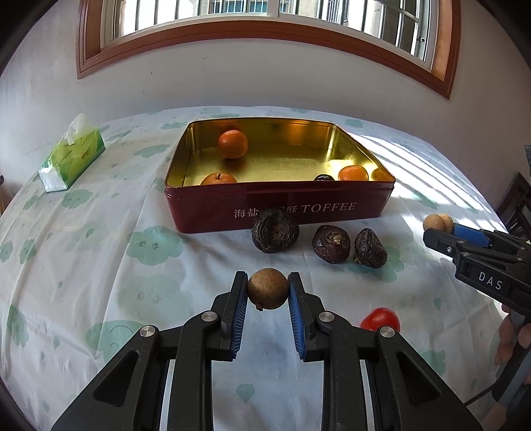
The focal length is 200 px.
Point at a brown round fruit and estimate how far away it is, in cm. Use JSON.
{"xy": [268, 287], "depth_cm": 10.3}
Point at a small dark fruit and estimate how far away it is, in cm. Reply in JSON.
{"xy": [331, 241], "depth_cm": 16.4}
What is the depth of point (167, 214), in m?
0.19
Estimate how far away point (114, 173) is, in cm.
24.6
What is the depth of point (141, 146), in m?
0.31
